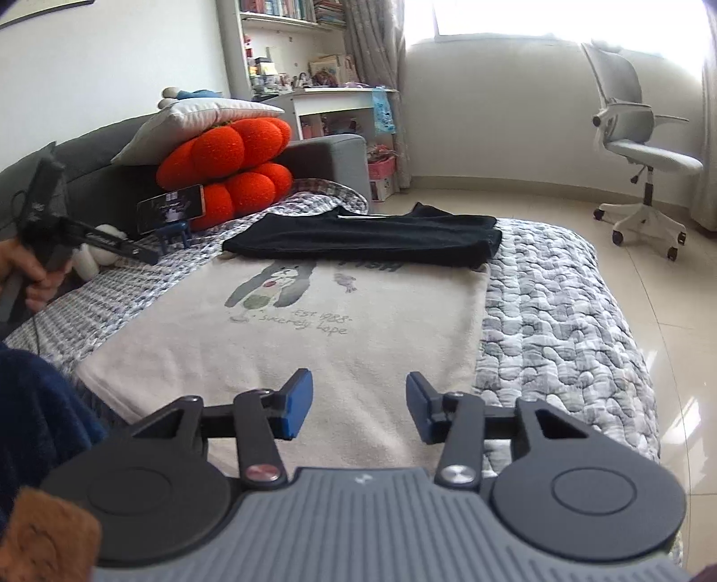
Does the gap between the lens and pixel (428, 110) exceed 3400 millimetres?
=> no
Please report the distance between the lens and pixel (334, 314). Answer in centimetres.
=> I'd say 31.0 centimetres.
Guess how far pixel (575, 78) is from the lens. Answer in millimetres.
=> The depth is 1369 millimetres.
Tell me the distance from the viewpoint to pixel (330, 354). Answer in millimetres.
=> Roughly 262 millimetres from the viewpoint.
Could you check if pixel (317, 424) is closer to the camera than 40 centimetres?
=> yes
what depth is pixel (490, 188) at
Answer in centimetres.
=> I'd estimate 202.5 centimetres.
